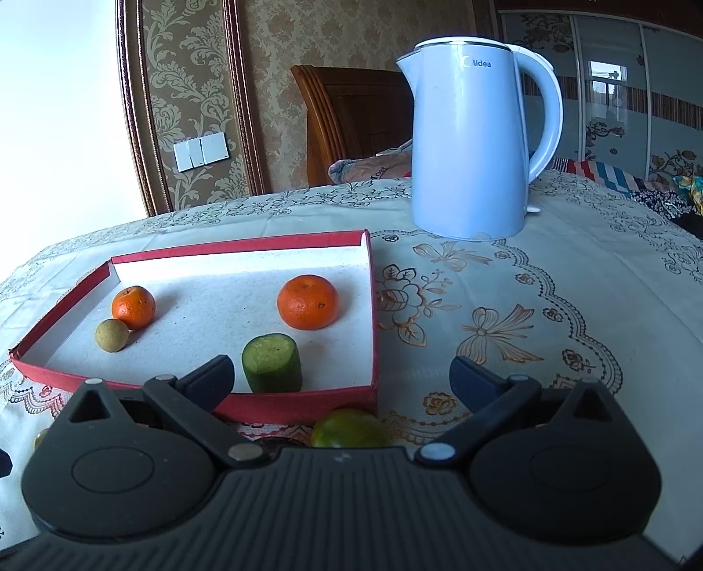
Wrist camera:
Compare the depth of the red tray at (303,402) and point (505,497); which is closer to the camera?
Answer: point (505,497)
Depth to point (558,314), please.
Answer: 0.216 metres
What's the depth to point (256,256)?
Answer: 0.322 metres
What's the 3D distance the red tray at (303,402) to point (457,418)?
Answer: 0.082 metres
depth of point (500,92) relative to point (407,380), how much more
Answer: 0.091 metres
